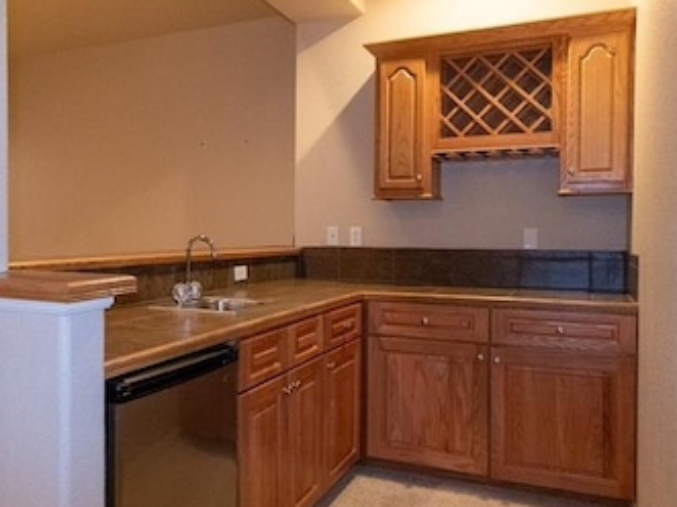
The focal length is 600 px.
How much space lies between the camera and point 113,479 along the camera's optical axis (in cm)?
135

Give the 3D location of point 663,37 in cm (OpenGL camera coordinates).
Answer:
(104, 70, -200)

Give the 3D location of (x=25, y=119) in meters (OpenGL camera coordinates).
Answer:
(-3.12, 1.33, -5.70)

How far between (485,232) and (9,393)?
2684mm

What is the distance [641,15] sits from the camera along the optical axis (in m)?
2.64

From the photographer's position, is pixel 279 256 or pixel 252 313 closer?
pixel 252 313

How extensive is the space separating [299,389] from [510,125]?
1.75m

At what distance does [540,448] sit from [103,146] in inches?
173

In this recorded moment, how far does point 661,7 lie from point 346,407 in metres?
2.03

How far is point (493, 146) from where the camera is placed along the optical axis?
3.11 m

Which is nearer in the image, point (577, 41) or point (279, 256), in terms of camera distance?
point (577, 41)

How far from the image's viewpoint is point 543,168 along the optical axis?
3333mm

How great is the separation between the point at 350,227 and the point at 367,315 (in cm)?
81

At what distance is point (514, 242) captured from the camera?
133 inches

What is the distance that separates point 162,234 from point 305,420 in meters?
3.13

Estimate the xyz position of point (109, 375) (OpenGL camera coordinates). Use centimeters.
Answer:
(-54, -28, -136)

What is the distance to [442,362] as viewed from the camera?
293 centimetres

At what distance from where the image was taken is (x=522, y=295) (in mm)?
2991

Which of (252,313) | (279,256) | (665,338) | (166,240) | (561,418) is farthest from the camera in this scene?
(166,240)

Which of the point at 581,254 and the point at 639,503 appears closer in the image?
the point at 639,503

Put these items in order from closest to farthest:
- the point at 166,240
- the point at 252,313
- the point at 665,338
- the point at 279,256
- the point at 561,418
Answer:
the point at 665,338 → the point at 252,313 → the point at 561,418 → the point at 279,256 → the point at 166,240

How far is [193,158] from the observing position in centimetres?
493

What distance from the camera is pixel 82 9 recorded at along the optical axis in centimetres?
436
